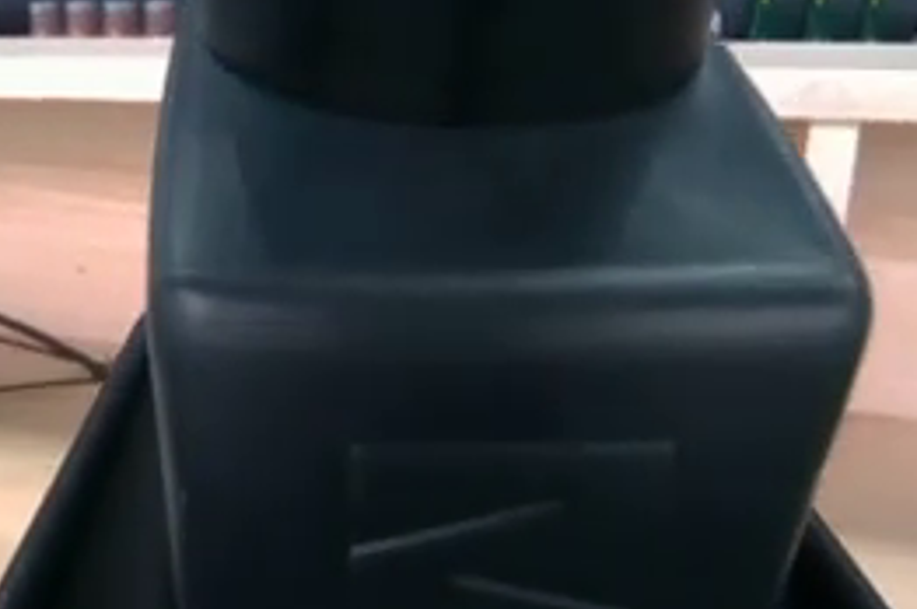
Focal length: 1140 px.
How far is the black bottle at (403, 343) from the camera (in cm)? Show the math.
Actual span: about 3.5 cm
Edges: (152, 343), (862, 343)
Span in pixels = 862 - 152 = 710 px
Depth = focal length * actual span / span in pixels = 1140 * 3.5 / 710 = 5.6 cm
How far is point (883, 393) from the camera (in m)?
0.528
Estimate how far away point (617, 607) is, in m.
0.065
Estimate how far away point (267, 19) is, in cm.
6.3
